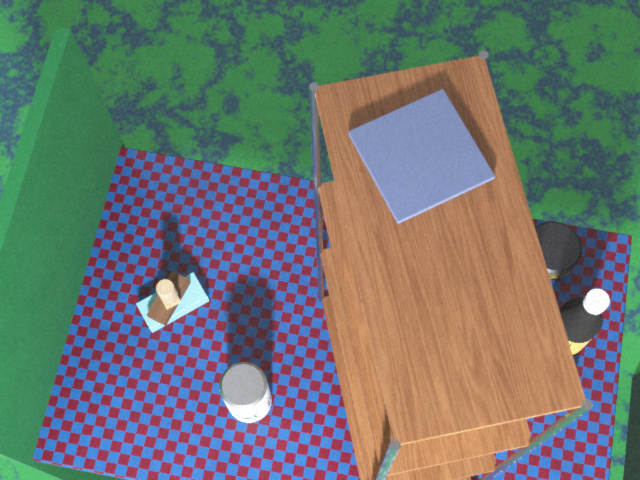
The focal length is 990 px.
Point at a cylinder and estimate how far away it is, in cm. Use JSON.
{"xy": [166, 291], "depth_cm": 144.3}
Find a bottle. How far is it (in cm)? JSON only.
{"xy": [583, 318], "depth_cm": 133.1}
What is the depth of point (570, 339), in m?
1.384
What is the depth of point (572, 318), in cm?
135.1
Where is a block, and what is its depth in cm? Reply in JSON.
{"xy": [158, 305], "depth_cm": 149.4}
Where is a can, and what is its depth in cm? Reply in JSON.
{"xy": [245, 391], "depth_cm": 136.7}
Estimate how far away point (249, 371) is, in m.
1.376
